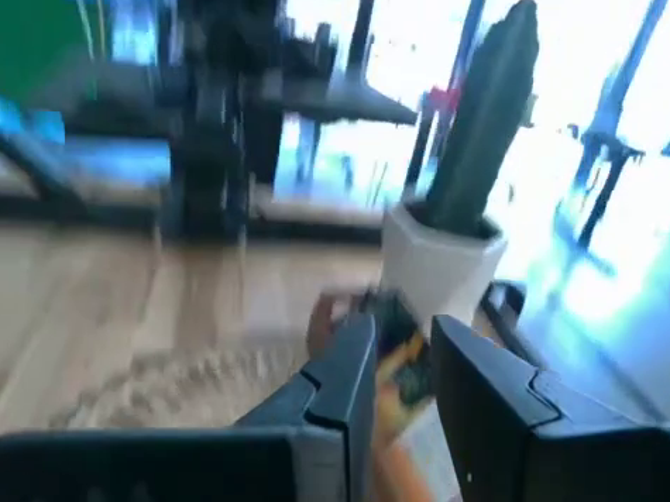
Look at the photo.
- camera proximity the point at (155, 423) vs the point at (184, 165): The point at (155, 423)
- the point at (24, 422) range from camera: 35 centimetres
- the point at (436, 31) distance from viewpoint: 289 centimetres
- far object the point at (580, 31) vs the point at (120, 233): The point at (580, 31)
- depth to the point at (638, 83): 341 centimetres
